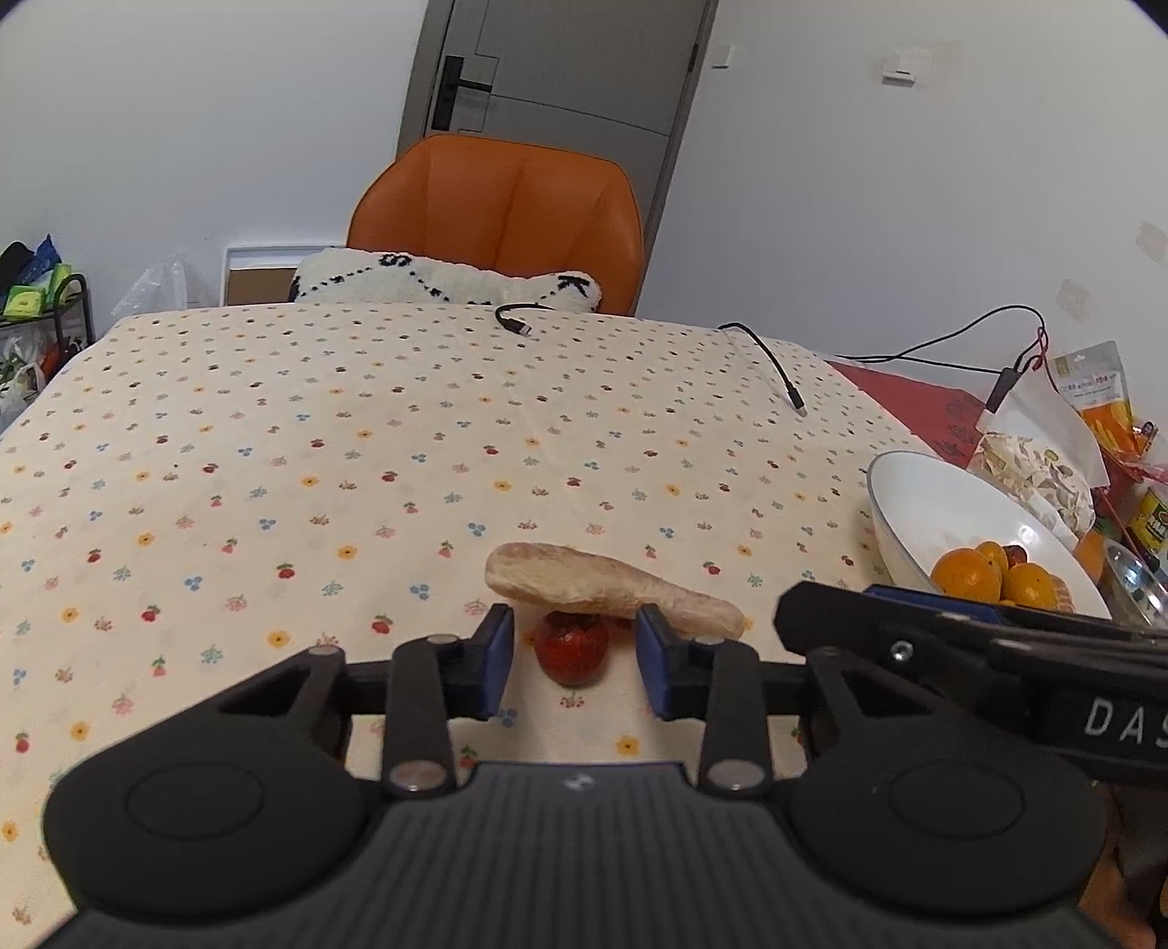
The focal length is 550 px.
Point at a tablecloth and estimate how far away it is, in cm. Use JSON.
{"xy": [437, 453], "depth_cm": 26.4}
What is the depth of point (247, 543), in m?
0.186
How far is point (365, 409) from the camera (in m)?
0.284
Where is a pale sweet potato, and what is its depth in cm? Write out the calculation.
Location: (605, 588)
Edges: (613, 618), (623, 562)
Span in the image = √((623 - 613)² + (618 - 562)²) = 57 px
Physical span ≈ 1.8 cm
Distance = focal length · physical span / span in the image = 550 · 1.8 / 57 = 17.4 cm
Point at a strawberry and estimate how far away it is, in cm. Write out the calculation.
Location: (571, 649)
Edges: (534, 647), (607, 654)
Span in the image = √((607 - 534)² + (654 - 647)²) = 73 px
Physical span ≈ 2.4 cm
Distance = focal length · physical span / span in the image = 550 · 2.4 / 73 = 18.1 cm
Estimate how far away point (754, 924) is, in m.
0.037
